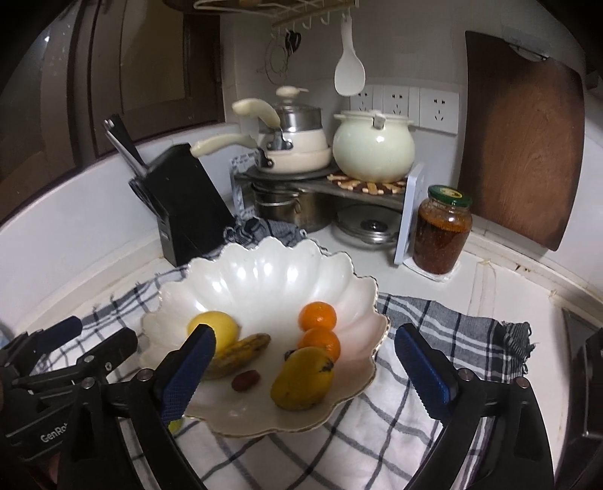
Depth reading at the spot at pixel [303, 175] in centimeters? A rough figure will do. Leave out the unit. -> 44
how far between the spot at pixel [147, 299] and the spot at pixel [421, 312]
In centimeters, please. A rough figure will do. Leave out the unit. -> 45
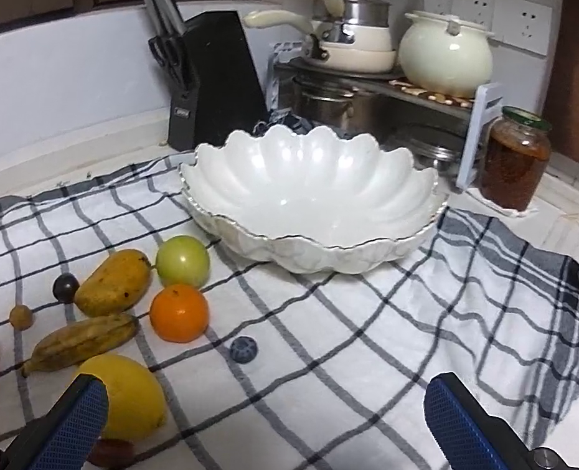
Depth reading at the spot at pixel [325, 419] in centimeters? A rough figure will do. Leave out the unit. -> 24
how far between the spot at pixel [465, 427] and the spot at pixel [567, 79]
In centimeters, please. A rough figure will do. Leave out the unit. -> 63
